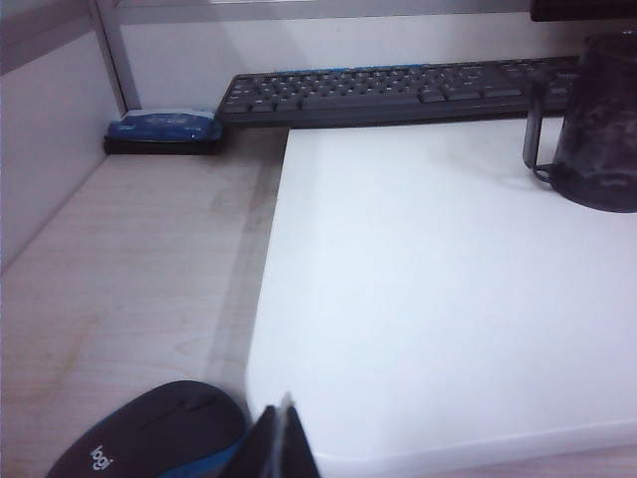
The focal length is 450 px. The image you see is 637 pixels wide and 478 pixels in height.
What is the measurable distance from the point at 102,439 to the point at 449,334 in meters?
0.166

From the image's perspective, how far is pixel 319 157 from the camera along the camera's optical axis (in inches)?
14.97

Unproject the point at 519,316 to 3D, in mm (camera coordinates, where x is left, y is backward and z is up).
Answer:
(-96, -228, -38)

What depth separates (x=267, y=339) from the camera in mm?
220

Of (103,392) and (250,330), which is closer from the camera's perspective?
(103,392)

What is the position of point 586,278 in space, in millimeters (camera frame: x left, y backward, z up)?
(-143, -249, -21)

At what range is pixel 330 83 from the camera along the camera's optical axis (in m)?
0.471

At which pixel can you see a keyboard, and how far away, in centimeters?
[399, 92], 44.3 centimeters

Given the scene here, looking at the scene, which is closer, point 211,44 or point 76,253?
point 76,253

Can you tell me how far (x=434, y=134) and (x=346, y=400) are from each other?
0.951ft

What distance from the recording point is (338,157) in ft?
1.244

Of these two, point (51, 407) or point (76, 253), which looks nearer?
point (51, 407)

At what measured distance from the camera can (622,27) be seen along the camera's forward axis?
18.29 inches

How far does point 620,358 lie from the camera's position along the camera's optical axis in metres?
0.205

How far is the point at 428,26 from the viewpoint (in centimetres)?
51.1

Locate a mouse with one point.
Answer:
[149, 432]

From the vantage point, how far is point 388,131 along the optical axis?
42.2cm

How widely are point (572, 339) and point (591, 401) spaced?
35 mm

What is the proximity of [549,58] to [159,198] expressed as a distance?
1.479 feet
